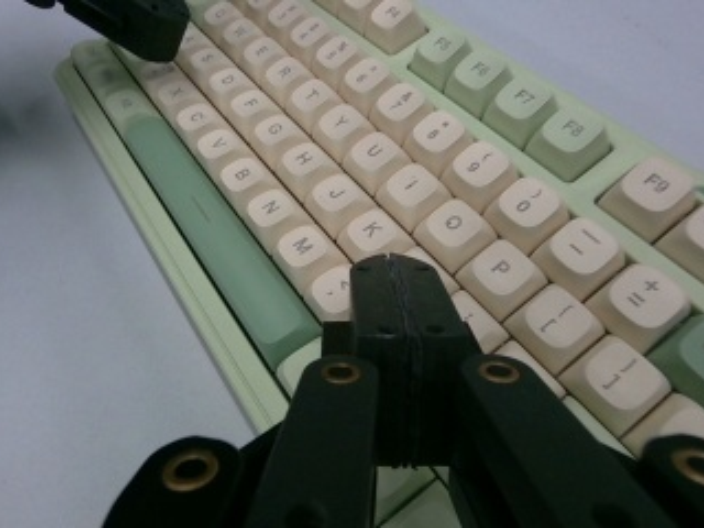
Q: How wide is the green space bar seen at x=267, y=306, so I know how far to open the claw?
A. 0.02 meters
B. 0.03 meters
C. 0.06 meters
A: A. 0.02 meters
